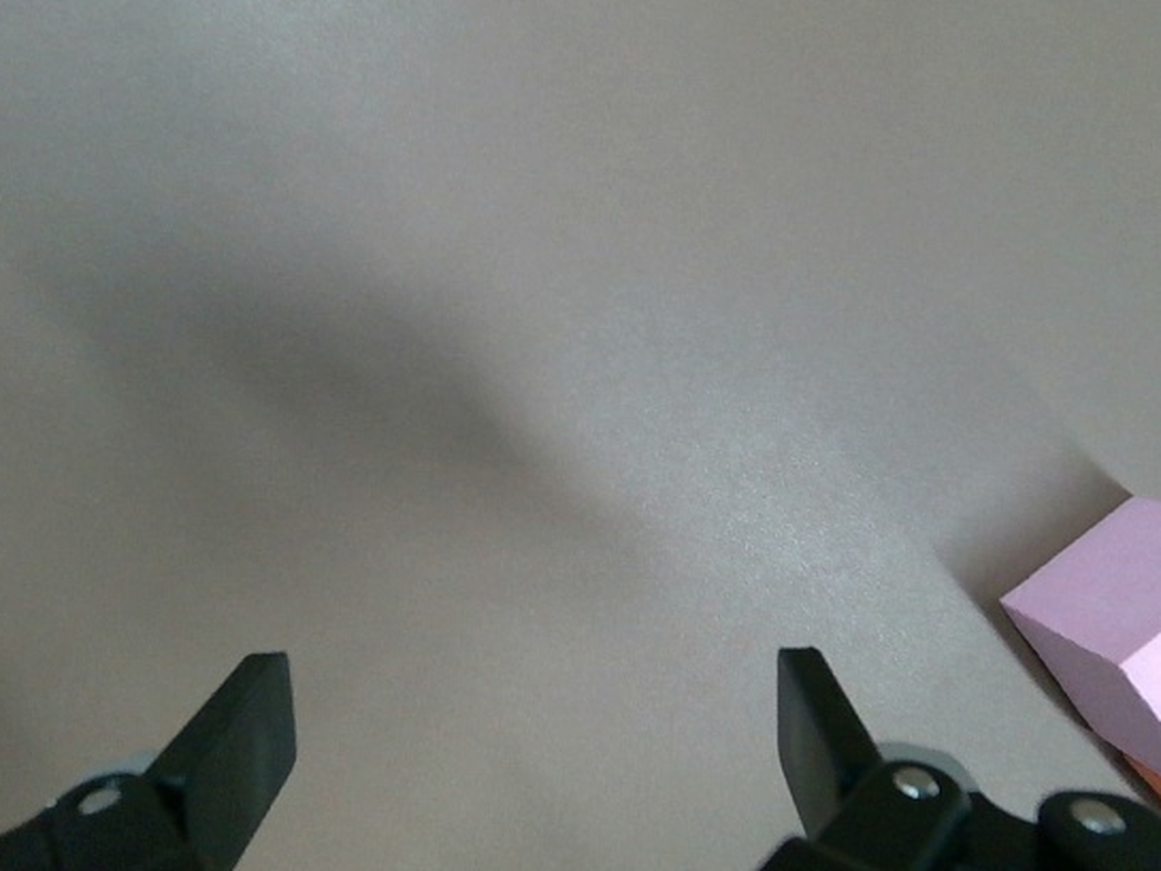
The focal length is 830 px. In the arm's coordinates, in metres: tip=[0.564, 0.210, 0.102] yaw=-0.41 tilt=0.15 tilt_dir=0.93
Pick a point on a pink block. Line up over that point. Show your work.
Pink block: at (1147, 616)
Going straight down, the gripper lands at: (544, 555)
Error right in the image ≈ 0.172 m
Error up in the image ≈ -0.011 m
Image right, in the arm's axes = (cos(yaw), sin(yaw)) = (cos(-0.41), sin(-0.41)) = (0.917, -0.399)
Image up, in the arm's axes = (-sin(yaw), cos(yaw)) = (0.399, 0.917)
Move = error right × image right + error up × image up = 0.172 × (0.917, -0.399) + (-0.011) × (0.399, 0.917) = (0.153, -0.079) m
Target = tip + move = (0.564, 0.210) + (0.153, -0.079) = (0.717, 0.131) m
Distance to move = √(0.153² + (-0.079)²) = 0.172 m
Lined up before the move (within 0.02 m)? 0.172 ≥ 0.02, so no
